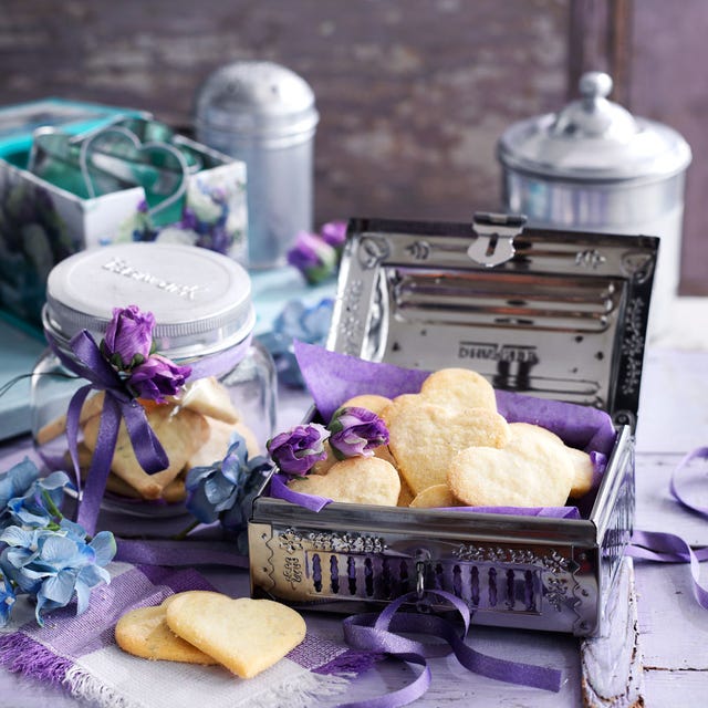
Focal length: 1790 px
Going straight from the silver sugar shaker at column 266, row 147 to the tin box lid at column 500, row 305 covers 0.260 metres.
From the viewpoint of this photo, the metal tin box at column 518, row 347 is 0.849 metres away.
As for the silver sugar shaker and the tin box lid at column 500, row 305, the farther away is the silver sugar shaker.
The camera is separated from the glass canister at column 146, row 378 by 0.764 metres.
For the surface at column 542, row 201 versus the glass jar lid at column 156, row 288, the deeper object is the surface at column 542, row 201.
